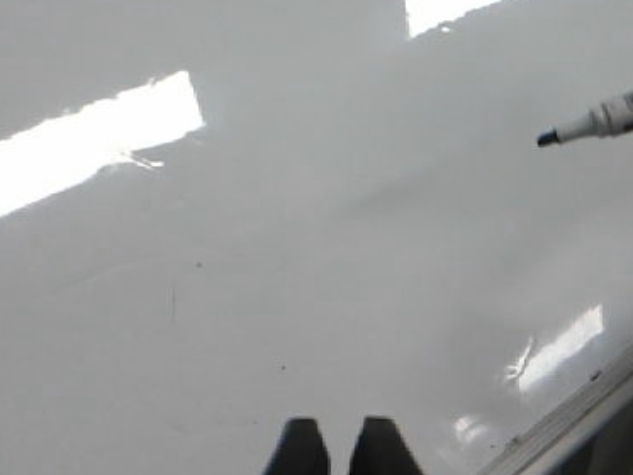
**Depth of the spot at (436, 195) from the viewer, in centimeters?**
41.3

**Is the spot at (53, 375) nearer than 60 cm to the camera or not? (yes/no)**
yes

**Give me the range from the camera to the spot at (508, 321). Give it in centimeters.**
40.1

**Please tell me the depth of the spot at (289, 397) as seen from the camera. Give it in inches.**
13.2

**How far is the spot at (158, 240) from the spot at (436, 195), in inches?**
5.7

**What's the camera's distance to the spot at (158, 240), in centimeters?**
33.9

